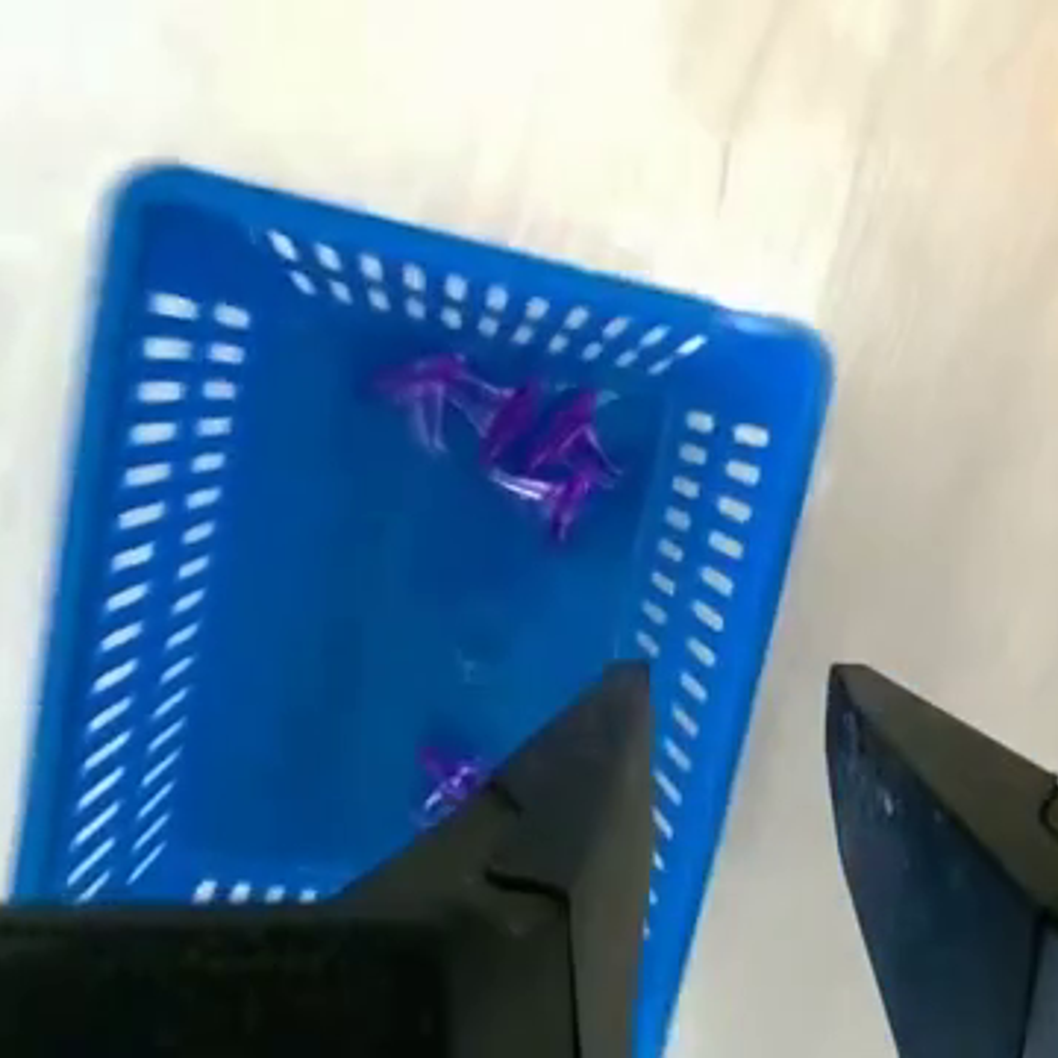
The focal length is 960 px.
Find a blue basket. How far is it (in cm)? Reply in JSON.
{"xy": [327, 606], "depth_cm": 20.4}
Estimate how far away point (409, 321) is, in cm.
19.1
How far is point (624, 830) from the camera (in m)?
0.075
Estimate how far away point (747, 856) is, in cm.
24.0
